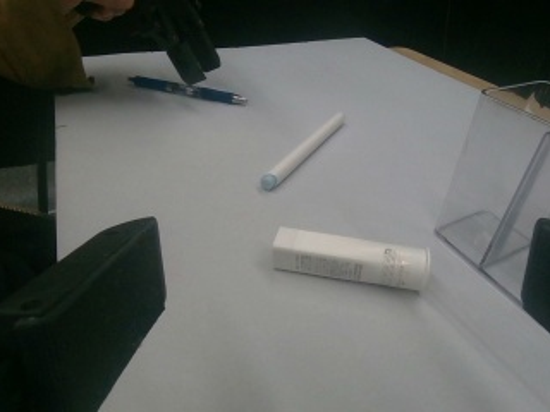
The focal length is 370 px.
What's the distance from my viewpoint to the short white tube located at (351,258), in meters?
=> That's 0.206 meters.
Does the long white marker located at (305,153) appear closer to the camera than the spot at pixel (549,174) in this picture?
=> No
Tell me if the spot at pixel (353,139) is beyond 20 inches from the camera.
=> No
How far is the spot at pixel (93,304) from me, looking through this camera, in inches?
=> It's 2.6 inches away.
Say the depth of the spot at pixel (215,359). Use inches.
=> The depth is 7.1 inches.
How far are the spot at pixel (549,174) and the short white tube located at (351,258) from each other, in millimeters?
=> Roughly 106 millimeters in a straight line.
